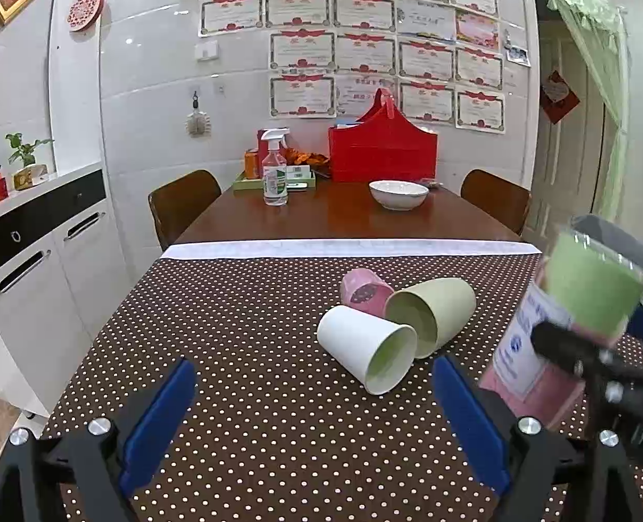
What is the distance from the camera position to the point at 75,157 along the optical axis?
1204mm

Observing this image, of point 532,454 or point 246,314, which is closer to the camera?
point 532,454

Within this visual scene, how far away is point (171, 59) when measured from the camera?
3.596 feet

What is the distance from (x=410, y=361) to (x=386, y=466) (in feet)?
0.391

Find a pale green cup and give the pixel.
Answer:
(431, 312)

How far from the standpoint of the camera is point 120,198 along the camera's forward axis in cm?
135.4

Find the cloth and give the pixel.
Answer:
(258, 443)

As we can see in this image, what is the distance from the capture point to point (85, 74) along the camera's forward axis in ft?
3.380

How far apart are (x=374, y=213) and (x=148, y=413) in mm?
800

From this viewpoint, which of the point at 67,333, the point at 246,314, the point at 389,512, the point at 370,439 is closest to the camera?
the point at 389,512

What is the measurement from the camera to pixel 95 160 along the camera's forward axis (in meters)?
1.232

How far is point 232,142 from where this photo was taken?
1.289 metres

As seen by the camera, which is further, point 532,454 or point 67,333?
point 67,333

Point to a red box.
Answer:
(382, 145)

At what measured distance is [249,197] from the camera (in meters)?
0.985

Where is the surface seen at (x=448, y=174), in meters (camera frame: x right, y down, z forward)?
(0.599, -0.411, 1.394)

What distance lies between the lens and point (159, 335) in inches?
14.43

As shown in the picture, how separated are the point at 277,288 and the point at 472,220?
595 mm

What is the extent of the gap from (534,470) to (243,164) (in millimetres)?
1424

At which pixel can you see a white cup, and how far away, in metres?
(367,349), 0.275 metres

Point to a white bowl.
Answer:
(399, 194)

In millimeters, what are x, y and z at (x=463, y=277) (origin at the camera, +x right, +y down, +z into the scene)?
(247, 27, 517)

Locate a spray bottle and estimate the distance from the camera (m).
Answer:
(275, 169), 0.857 m
